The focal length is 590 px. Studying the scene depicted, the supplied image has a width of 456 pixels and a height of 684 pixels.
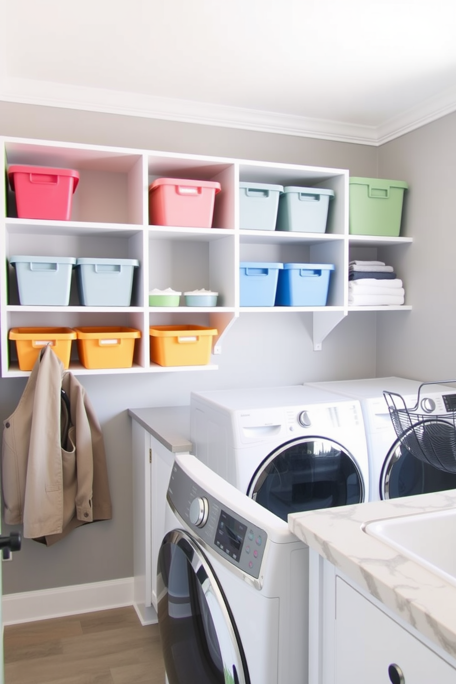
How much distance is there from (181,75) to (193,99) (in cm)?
30

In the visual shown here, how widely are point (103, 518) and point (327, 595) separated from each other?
1.86 m

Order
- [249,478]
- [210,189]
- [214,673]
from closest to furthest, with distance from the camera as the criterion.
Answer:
[214,673] → [249,478] → [210,189]

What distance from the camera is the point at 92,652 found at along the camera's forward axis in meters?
2.51

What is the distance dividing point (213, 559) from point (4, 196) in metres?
1.79

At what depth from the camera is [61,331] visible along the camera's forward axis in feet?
8.87

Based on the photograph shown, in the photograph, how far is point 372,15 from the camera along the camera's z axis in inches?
80.0

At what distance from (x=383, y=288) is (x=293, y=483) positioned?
4.01 ft

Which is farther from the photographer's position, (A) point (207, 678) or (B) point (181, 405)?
(B) point (181, 405)

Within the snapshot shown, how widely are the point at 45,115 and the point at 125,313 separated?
0.97m

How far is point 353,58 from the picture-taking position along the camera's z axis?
7.80 feet

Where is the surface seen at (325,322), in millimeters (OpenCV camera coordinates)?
(514, -105, 3111)

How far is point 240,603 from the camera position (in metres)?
1.19

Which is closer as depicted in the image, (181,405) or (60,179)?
(60,179)

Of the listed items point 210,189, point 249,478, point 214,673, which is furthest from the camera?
point 210,189

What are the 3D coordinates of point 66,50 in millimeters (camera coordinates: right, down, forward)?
(-626, -1131, 2295)

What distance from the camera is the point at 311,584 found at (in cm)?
111

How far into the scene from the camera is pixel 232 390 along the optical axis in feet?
9.48

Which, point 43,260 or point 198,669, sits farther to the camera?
point 43,260

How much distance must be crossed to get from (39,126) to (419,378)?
7.26 ft

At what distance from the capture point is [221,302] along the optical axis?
9.32 ft

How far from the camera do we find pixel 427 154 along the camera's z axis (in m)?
2.96

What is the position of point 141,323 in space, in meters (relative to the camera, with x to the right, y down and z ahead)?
(-0.39, -0.08, 2.64)
